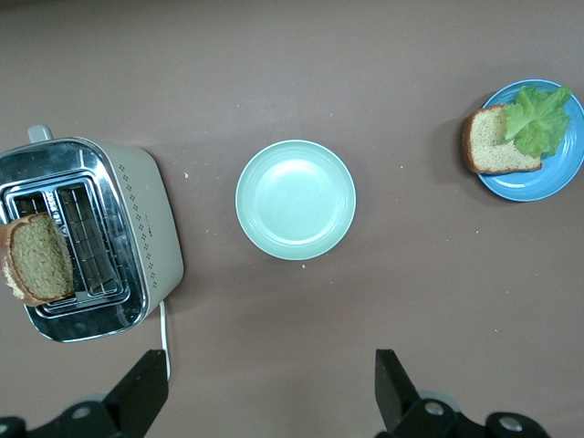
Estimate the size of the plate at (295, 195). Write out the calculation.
Physical size ≈ 19.8 cm
Edge pixels: (235, 199), (355, 199)
Size in pixels = 355 - 235 = 120 px
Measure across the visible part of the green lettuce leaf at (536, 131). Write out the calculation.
Physical size ≈ 10.5 cm
Edge pixels: (536, 156), (538, 90)
Size in pixels = √((538 - 536)² + (156 - 90)²) = 66 px
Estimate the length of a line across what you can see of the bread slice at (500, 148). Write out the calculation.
Physical size ≈ 10.9 cm
Edge pixels: (497, 105), (503, 173)
Size in pixels = √((503 - 497)² + (173 - 105)²) = 68 px
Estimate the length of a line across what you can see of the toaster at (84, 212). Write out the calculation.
Physical size ≈ 24.5 cm
Edge pixels: (63, 138), (119, 332)
Size in pixels = √((119 - 63)² + (332 - 138)²) = 202 px
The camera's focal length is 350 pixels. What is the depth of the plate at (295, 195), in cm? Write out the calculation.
Distance = focal length × physical size / size in pixels = 350 × 19.8 / 120 = 57.8 cm
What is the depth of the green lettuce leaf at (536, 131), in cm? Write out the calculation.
Distance = focal length × physical size / size in pixels = 350 × 10.5 / 66 = 55.7 cm
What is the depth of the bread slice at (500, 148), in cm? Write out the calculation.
Distance = focal length × physical size / size in pixels = 350 × 10.9 / 68 = 56.1 cm
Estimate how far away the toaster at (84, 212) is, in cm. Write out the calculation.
Distance = focal length × physical size / size in pixels = 350 × 24.5 / 202 = 42.5 cm
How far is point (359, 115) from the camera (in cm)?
59.1
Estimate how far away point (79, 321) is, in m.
0.439
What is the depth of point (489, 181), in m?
0.596
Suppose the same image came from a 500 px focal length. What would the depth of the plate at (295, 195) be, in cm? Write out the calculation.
Distance = focal length × physical size / size in pixels = 500 × 19.8 / 120 = 82.5 cm
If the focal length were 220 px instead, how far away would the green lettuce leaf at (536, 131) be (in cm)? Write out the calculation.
Distance = focal length × physical size / size in pixels = 220 × 10.5 / 66 = 35.0 cm
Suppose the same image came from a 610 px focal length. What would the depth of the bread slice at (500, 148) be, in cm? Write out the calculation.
Distance = focal length × physical size / size in pixels = 610 × 10.9 / 68 = 97.8 cm
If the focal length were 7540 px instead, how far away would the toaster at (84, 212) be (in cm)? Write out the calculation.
Distance = focal length × physical size / size in pixels = 7540 × 24.5 / 202 = 914.5 cm
